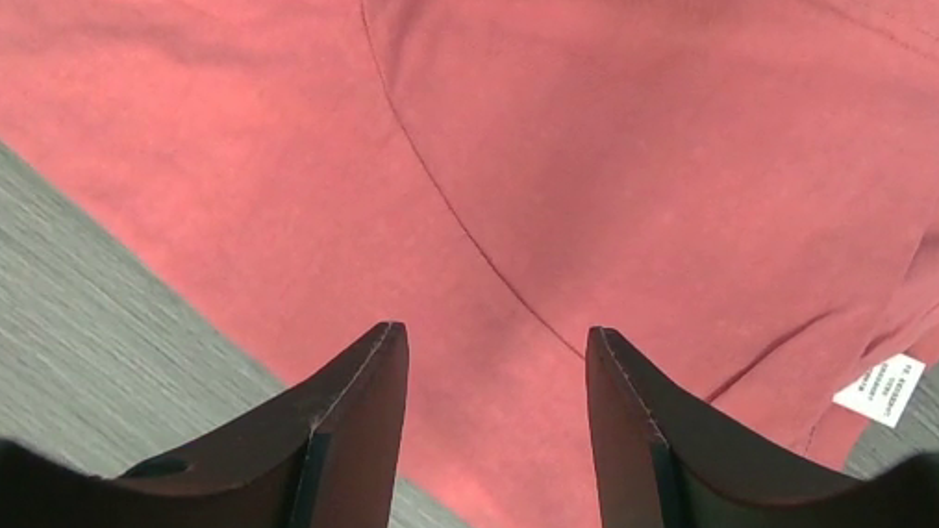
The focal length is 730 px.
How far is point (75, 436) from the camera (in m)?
0.25
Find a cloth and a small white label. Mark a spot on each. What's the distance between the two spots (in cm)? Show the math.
Cloth: pixel (554, 93), depth ≈ 24.9 cm
Small white label: pixel (880, 395), depth ≈ 26.3 cm
Offset across the image ≈ 16.1 cm
Depth offset = 26.3 − 24.9 = 1.4 cm
Total distance = √(offset across the image² + depth offset²) = √(16.1² + 1.4²) = 16.2 cm
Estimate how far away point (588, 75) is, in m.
0.25
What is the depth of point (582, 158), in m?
0.25
